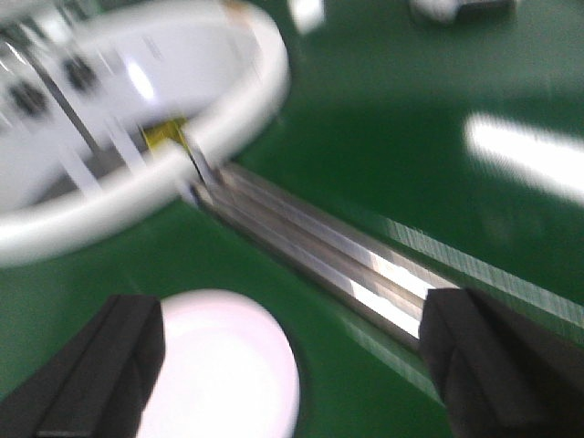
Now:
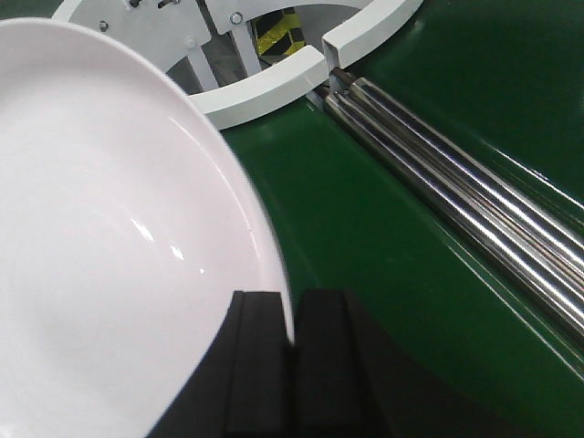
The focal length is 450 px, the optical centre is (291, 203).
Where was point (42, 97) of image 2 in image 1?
out of view
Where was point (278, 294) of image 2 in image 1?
on the gripper
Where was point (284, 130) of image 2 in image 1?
[161, 237]
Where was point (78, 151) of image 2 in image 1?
out of view
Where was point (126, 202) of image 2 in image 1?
out of view
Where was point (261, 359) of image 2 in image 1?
on the gripper
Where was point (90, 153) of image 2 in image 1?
out of view
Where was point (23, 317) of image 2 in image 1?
out of view
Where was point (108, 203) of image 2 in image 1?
out of view
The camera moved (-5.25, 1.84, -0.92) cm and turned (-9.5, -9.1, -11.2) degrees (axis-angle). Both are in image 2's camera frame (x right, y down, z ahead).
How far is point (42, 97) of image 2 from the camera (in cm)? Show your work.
Match in image 1: out of view, so can't triangulate
Estimated depth ≈ 15.6 cm
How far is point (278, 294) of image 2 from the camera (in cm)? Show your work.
Match in image 1: it moves with the camera, so can't triangulate
Estimated depth ≈ 10.7 cm
